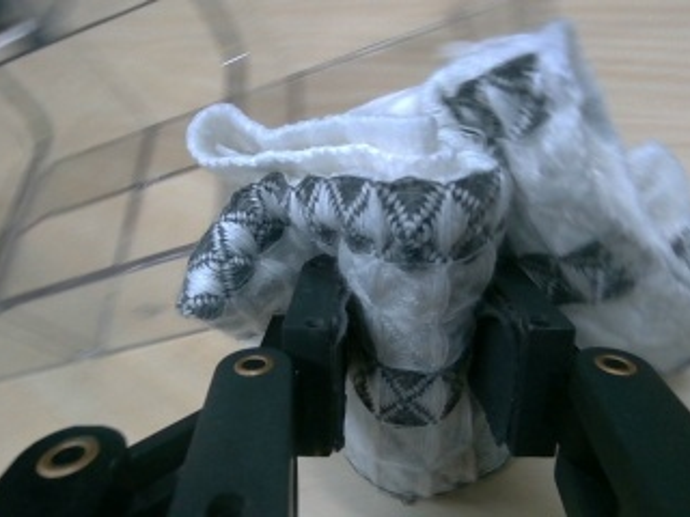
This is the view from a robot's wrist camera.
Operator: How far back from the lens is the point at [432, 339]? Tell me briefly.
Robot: The camera sees the point at [432, 339] at a depth of 7.6 cm.
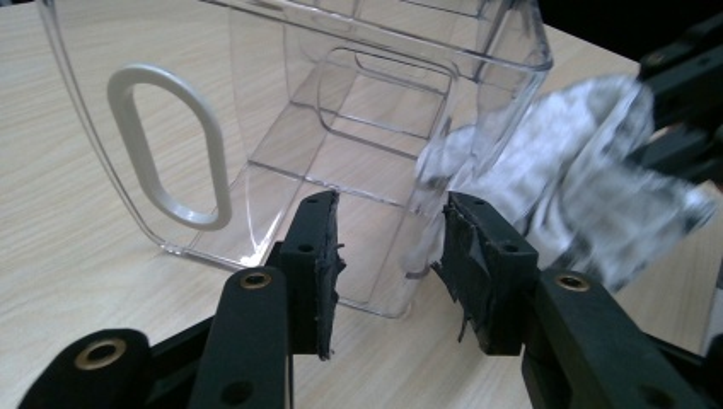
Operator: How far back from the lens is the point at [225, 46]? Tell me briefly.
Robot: The camera sees the point at [225, 46] at a depth of 35.7 cm.
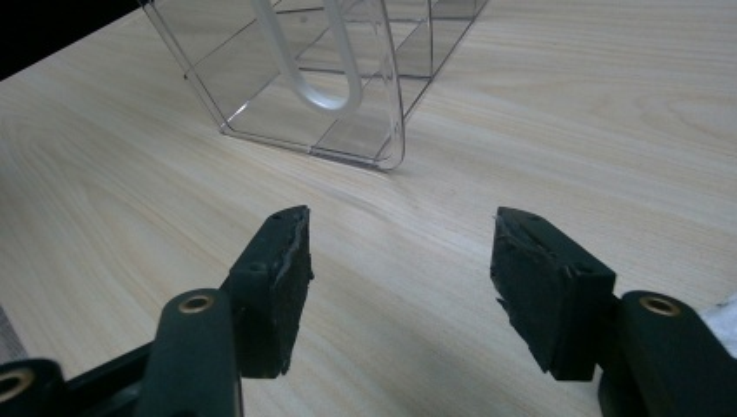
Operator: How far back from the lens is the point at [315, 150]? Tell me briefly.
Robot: The camera sees the point at [315, 150] at a depth of 21.6 cm.
